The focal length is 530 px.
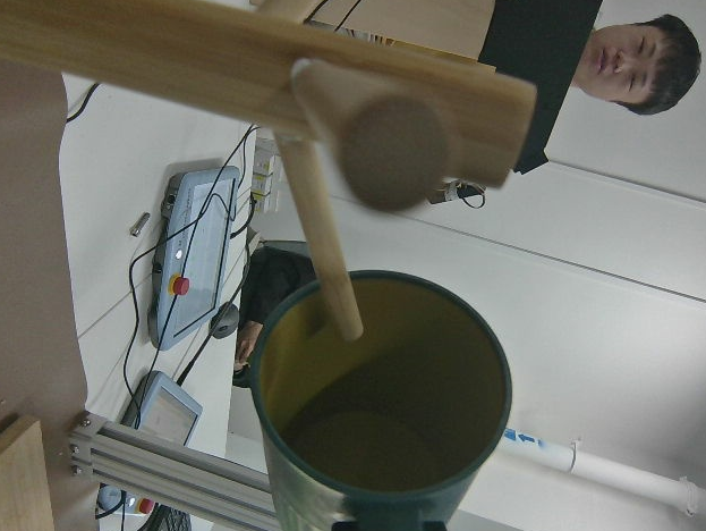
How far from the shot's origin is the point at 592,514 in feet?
8.06

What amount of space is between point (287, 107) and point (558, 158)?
232.9cm

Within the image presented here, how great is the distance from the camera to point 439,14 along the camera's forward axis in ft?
2.77

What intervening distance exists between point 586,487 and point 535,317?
861 millimetres

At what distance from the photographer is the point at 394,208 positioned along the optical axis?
3.03 inches

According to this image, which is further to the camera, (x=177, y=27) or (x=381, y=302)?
(x=381, y=302)

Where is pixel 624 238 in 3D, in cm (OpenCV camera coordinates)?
(118.8, -11.6, 230.4)

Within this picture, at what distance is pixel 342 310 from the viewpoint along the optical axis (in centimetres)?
16.3

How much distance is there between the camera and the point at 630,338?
8.122 ft

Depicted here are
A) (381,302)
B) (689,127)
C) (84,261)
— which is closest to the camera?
(381,302)

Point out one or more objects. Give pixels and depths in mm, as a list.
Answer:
- operator (640,61): 1164 mm
- post (217,56): 113 mm
- thin peg (323,237): 146 mm

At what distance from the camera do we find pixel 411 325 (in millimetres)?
180

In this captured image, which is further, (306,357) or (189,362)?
(189,362)

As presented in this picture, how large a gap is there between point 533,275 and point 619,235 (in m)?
0.40

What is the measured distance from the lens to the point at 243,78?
4.47 inches

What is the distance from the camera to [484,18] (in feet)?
2.73

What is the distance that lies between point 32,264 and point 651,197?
2.37 m

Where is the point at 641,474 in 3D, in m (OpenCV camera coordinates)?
(1.356, 0.982, 2.461)
